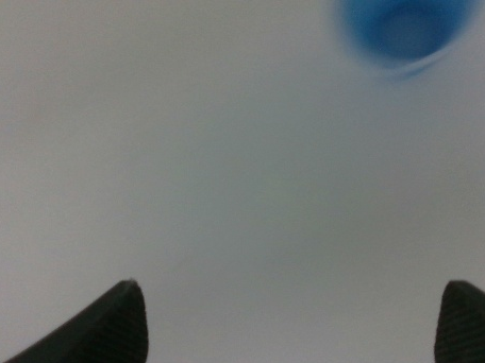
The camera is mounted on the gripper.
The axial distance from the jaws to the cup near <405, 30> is 22.7 centimeters.
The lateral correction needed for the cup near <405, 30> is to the right.
